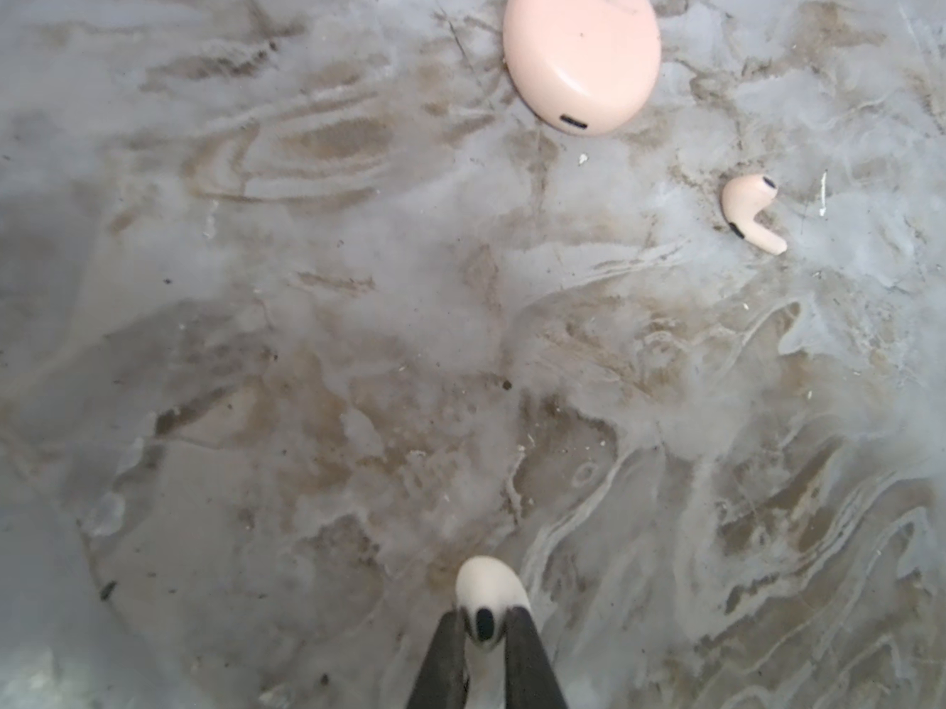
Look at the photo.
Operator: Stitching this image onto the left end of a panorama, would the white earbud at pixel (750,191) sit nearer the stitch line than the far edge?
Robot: yes
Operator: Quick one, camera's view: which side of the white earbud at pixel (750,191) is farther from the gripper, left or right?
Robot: right
